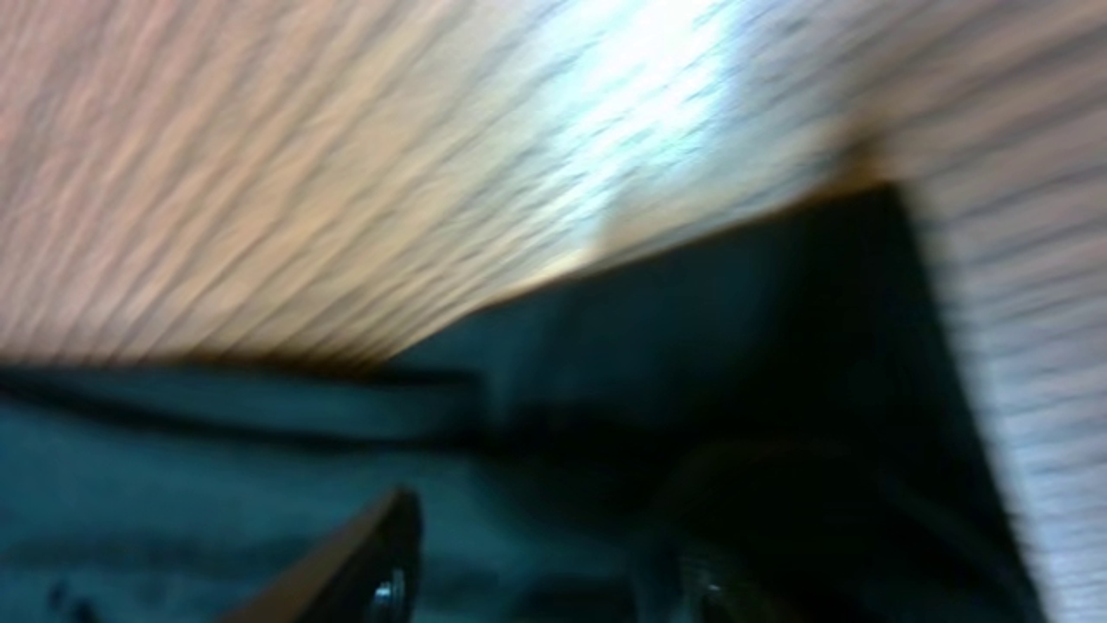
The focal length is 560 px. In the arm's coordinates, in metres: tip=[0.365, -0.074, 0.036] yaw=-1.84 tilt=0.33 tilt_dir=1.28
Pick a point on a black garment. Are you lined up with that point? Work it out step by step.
Black garment: at (701, 404)
Where the gripper would land: (604, 395)
Offset right in the image ≈ 0.021 m
Offset up in the image ≈ 0.002 m
Image right, in the arm's axes = (cos(yaw), sin(yaw)) = (cos(-1.84), sin(-1.84)) = (-0.266, -0.964)
Image up, in the arm's axes = (-sin(yaw), cos(yaw)) = (0.964, -0.266)
Move = offset right * image right + offset up * image up = 0.021 * (-0.266, -0.964) + 0.002 * (0.964, -0.266) = (-0.004, -0.021) m
Goal = tip + move = (0.365, -0.074) + (-0.004, -0.021) = (0.361, -0.095) m
Distance to move = sqrt((-0.004)^2 + (-0.021)^2) = 0.021 m
Lined up (within 0.02 m)? 0.021 >= 0.02, so no
